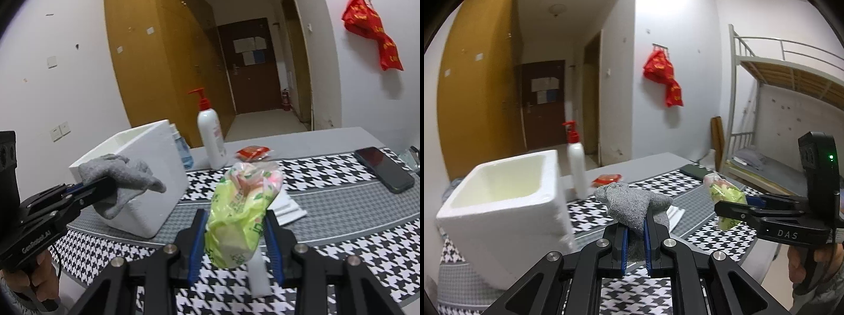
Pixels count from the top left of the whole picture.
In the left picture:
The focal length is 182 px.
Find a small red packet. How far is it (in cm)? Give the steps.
Location: (252, 152)
Edges: (235, 153), (268, 153)
Apparent size = 268 - 235 = 33 px
Real size ~ 8.6 cm
Depth = focal length * real size / apparent size = 182 * 8.6 / 33 = 47.4 cm
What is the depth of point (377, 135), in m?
1.17
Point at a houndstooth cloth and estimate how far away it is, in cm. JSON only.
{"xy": [368, 232], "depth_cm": 19.9}
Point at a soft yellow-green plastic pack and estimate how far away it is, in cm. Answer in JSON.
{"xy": [240, 211], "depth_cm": 10.0}
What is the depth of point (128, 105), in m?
1.44
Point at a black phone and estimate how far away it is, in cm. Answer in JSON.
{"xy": [383, 169], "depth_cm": 28.6}
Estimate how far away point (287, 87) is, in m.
3.46
